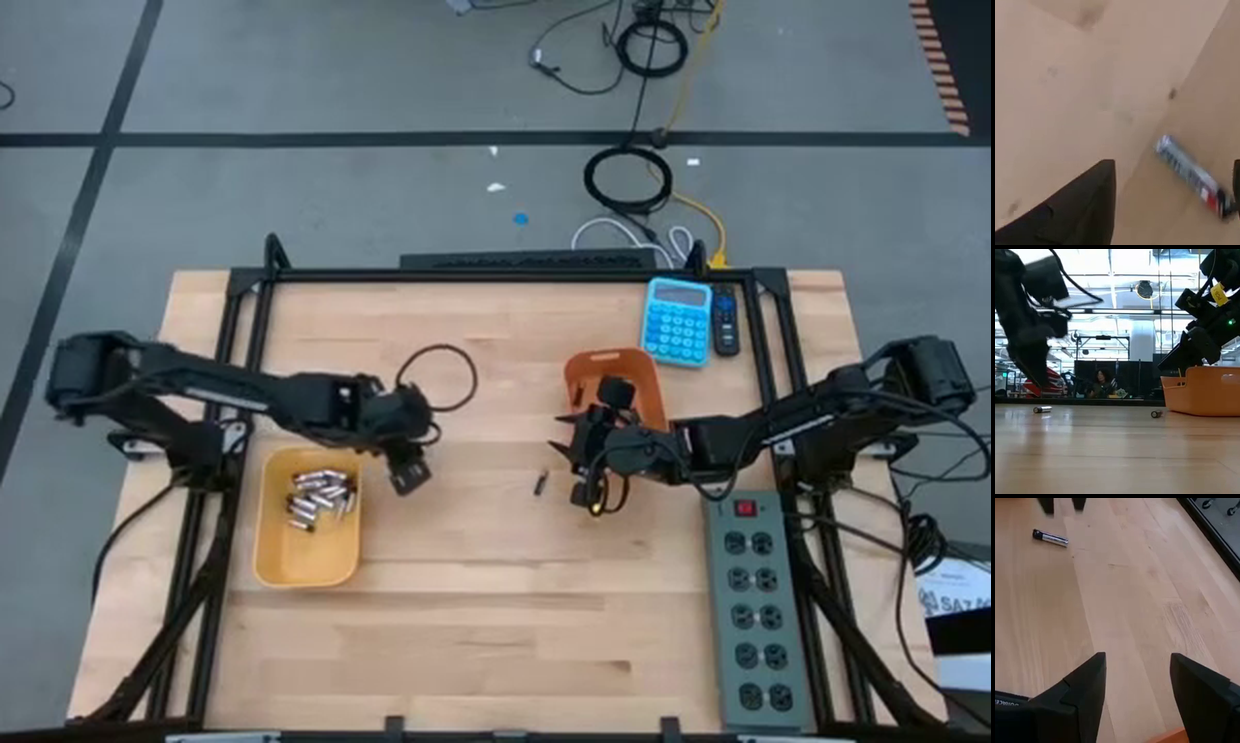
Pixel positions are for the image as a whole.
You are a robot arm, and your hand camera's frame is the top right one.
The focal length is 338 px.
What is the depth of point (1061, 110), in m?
0.155
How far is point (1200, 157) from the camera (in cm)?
15.5
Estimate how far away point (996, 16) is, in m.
0.158
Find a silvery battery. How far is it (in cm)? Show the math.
Location: (1191, 176)
Endpoints: (1159, 140), (1233, 214)
Size in the image = √((1233 − 1159)² + (214 − 140)²) = 105 px
Actual size ≈ 4.8 cm
Depth = focal length × actual size / size in the image = 338 × 4.8 / 105 = 15.5 cm
